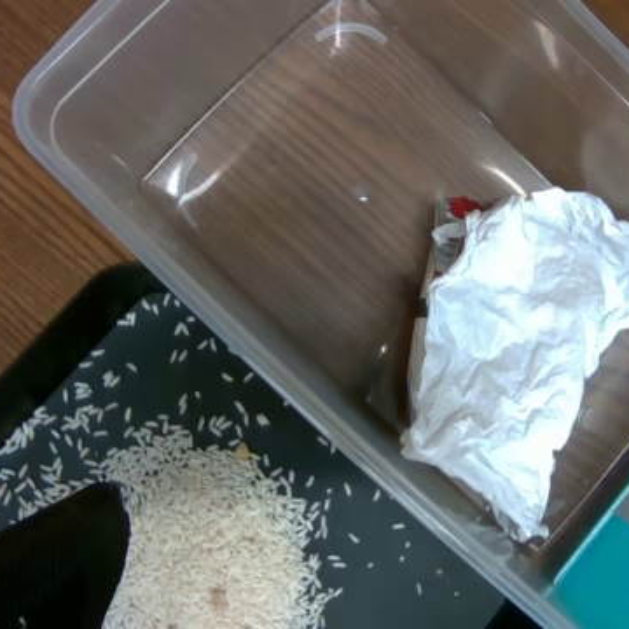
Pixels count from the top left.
Operator: In the direction the gripper is pointing, how far off is the white tissue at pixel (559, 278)?
[A] 0.28 meters [B] 0.18 meters
Robot: [B]
Operator: Is the white tissue further left than the gripper is?
[A] Yes [B] No
Robot: [B]
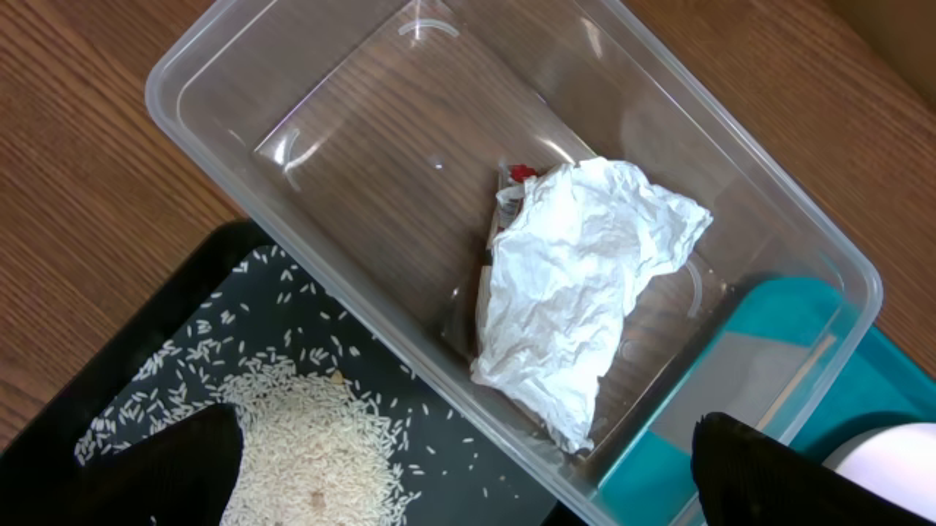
Operator: In the direction the gripper is pointing, how far off is the white tissue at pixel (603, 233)?
[A] 0.06 meters [B] 0.11 meters [C] 0.04 meters [D] 0.18 meters
Robot: [D]
Operator: Is the white tissue further left than the gripper is?
[A] No [B] Yes
Robot: [A]
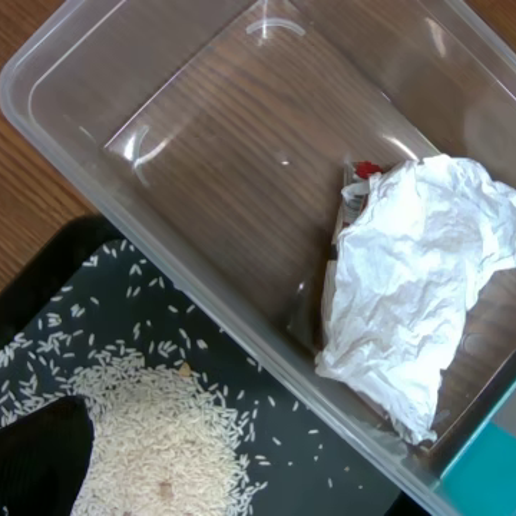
Operator: In the direction the gripper is pointing, how far off is the white tissue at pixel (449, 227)?
[A] 0.09 meters [B] 0.19 meters
Robot: [B]
Operator: Is the white tissue further left than the gripper is?
[A] No [B] Yes
Robot: [A]
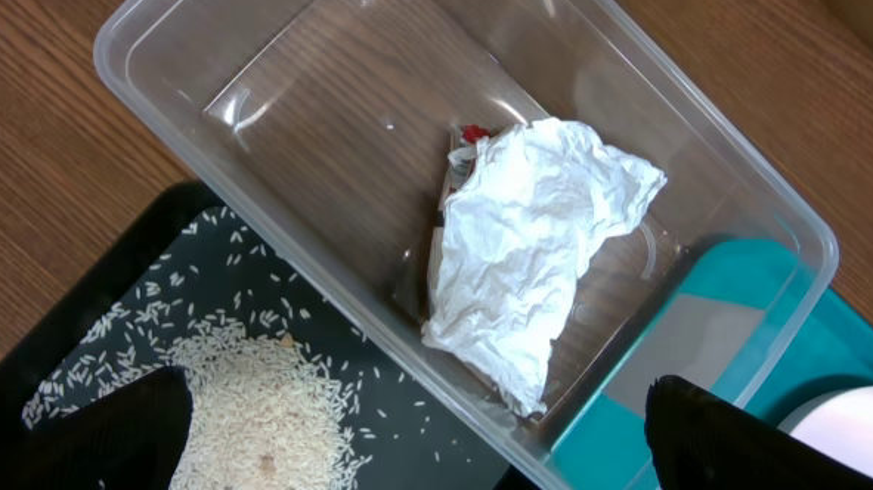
Operator: In the direction the gripper is pointing, how far off is the white tissue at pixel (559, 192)?
[A] 0.19 meters [B] 0.09 meters
Robot: [A]
Operator: Is the white tissue further left than the gripper is?
[A] Yes [B] No
Robot: [B]
